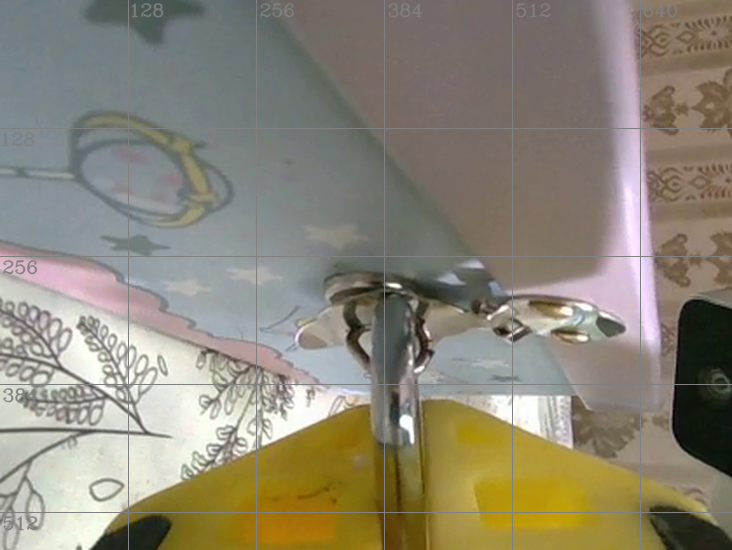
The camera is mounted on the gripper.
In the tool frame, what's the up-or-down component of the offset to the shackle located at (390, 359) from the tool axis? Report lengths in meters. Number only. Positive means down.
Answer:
-0.018
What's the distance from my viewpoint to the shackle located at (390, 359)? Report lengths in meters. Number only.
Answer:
0.081
